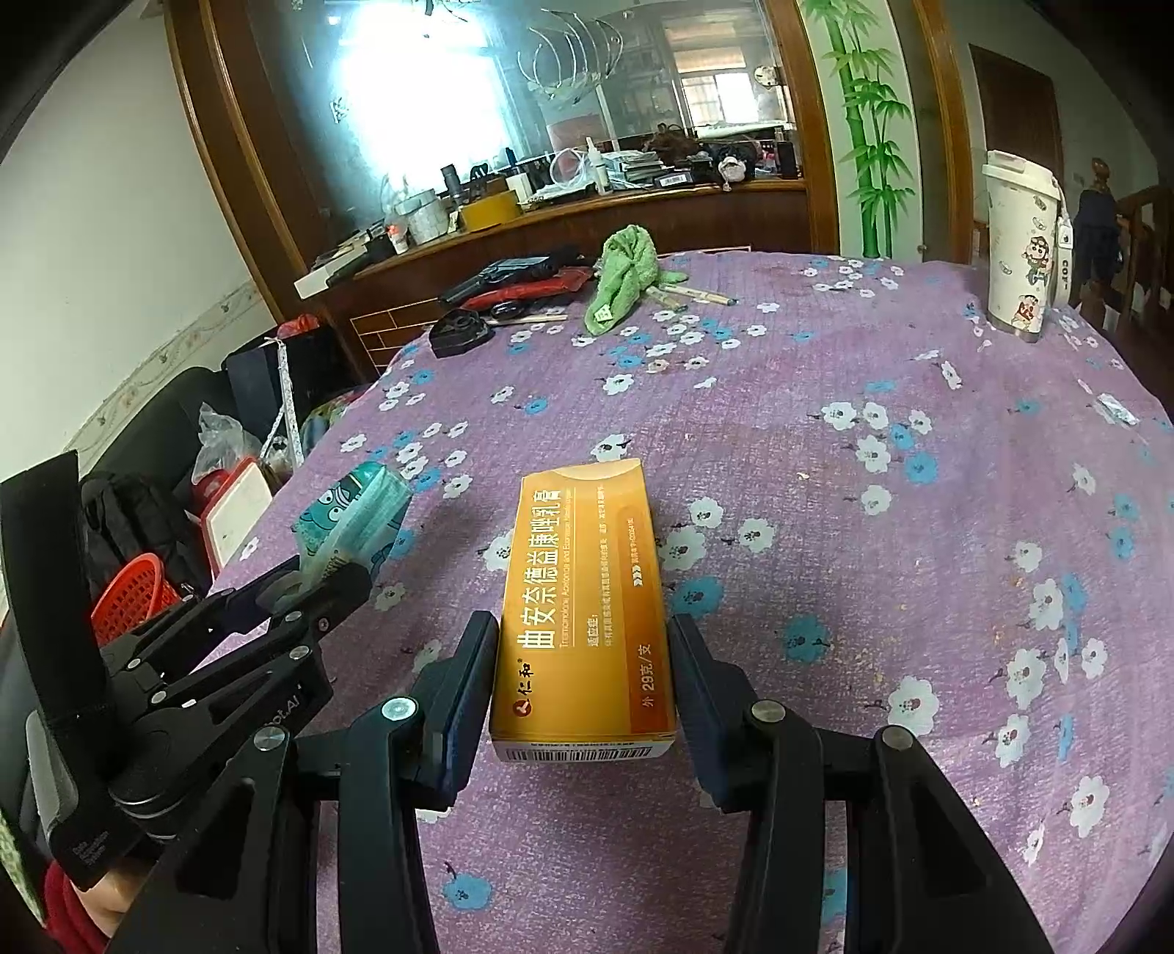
For this image, determine the depth of the orange box located at x=587, y=609. Give it in millimeters.
=> 121 mm
Does the orange box located at x=587, y=609 stretch wider than 100 mm?
=> no
